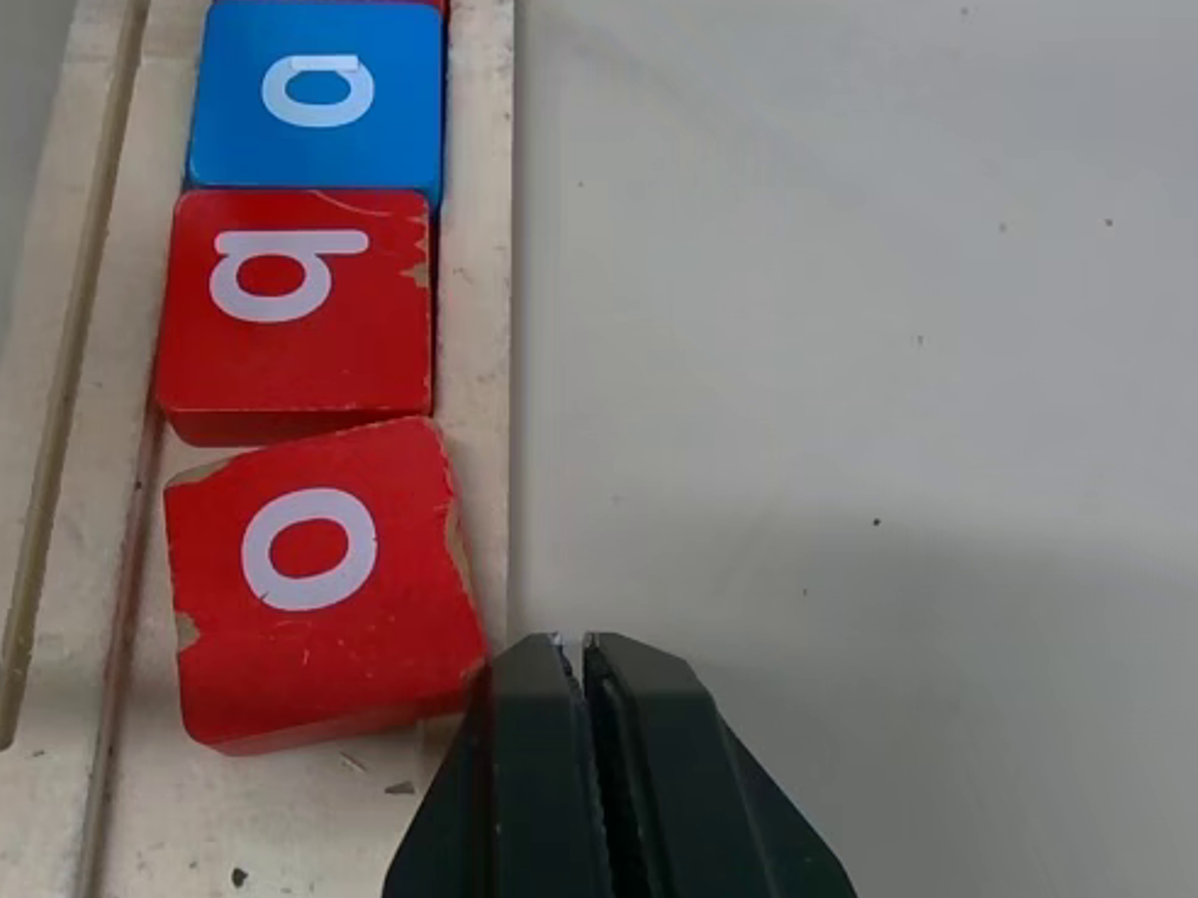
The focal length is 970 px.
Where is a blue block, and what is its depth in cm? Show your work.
Position in the image: (322, 93)
Opposite edges: (199, 86), (441, 106)
Apparent size = sqrt((441 - 199)^2 + (106 - 86)^2) = 243 px
Real size: about 3.1 cm
Depth = focal length * real size / apparent size = 970 * 3.1 / 243 = 12.4 cm
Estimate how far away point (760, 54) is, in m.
0.144
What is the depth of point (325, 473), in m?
0.101
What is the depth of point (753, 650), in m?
0.111
